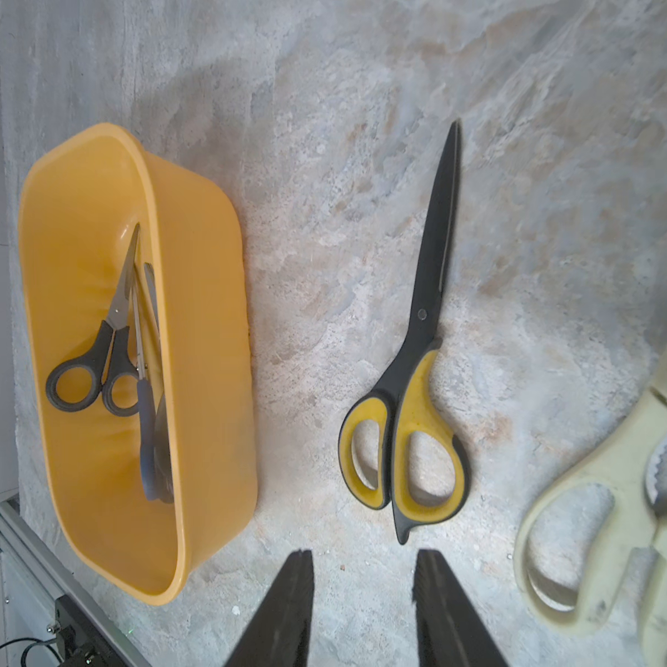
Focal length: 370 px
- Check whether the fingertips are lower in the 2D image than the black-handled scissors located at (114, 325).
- Yes
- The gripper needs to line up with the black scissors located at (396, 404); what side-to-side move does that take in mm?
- 13 millimetres right
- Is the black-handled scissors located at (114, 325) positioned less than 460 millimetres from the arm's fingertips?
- Yes
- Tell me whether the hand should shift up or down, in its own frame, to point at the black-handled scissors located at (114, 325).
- Down
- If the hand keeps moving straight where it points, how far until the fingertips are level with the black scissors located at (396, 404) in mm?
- Approx. 92 millimetres
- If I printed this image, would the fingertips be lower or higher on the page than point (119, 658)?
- Higher
